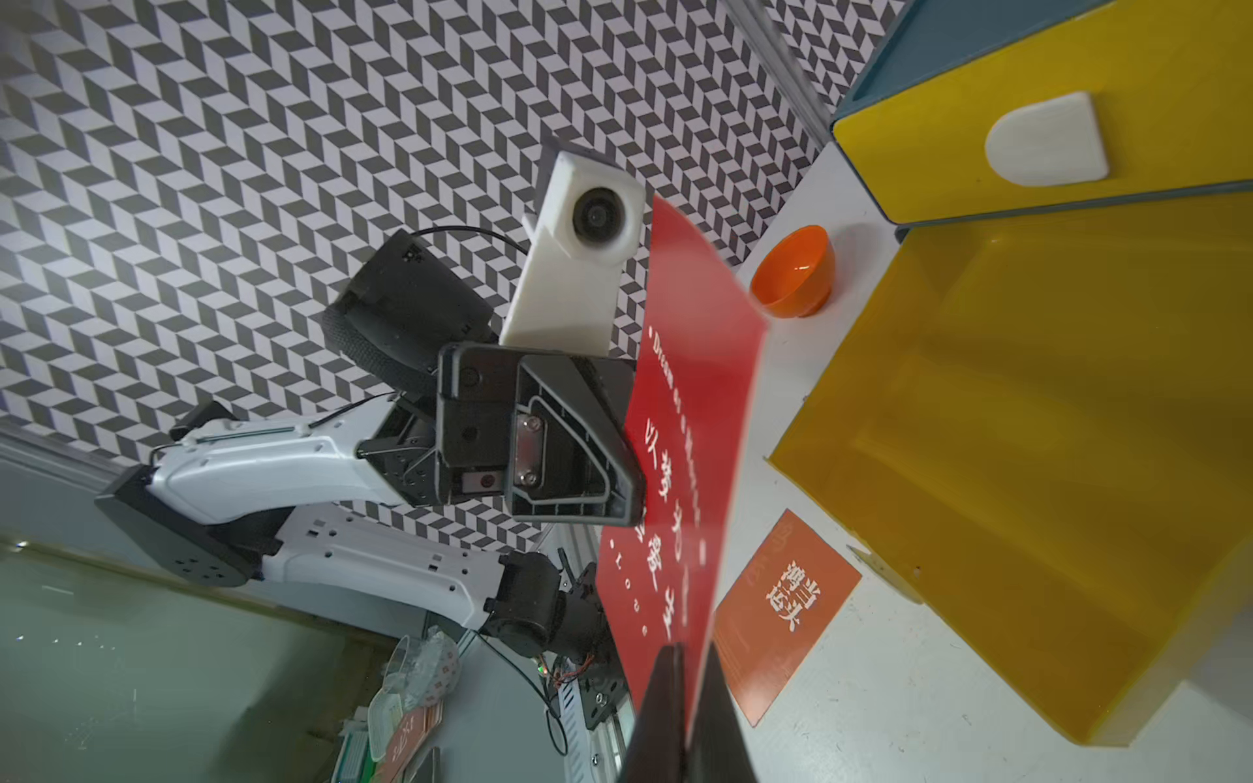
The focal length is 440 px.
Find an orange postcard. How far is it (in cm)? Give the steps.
Location: (793, 585)
Endpoints: (730, 588), (812, 647)
Size in the image = √((812 - 730)² + (647 - 588)²) = 101 px
Actual size ≈ 8.3 cm
Distance from the camera = focal length × actual size / size in the image = 440 × 8.3 / 101 = 36.2 cm
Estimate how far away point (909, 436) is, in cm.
29.1
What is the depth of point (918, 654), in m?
0.278
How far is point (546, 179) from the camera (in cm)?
17.6
